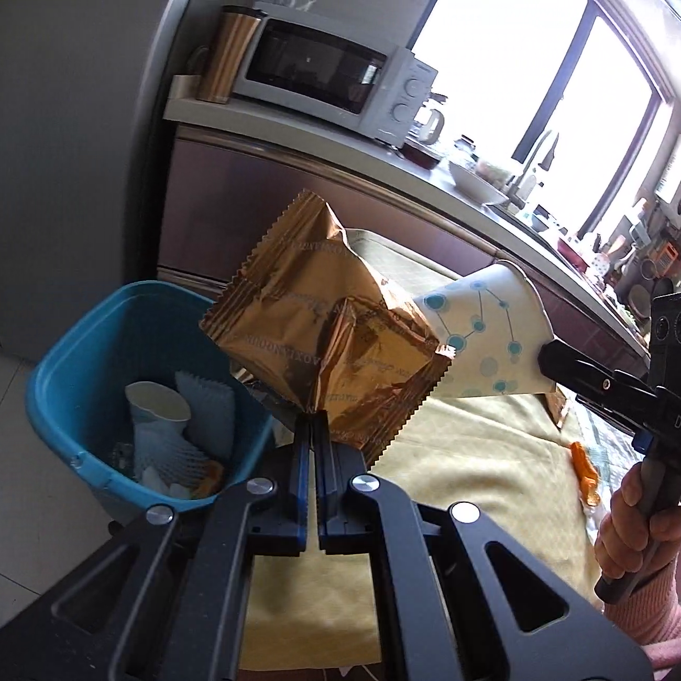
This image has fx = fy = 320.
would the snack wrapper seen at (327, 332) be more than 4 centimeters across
Yes
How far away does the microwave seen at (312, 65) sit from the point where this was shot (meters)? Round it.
The depth is 0.51 meters.
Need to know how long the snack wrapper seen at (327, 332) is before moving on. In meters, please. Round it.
I'd put the snack wrapper seen at (327, 332) at 0.08 meters.
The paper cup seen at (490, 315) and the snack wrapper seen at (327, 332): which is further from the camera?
I think the paper cup.
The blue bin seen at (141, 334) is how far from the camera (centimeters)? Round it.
Somewhere near 31 centimeters.
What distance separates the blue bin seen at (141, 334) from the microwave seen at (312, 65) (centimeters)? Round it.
The distance is about 64 centimeters.
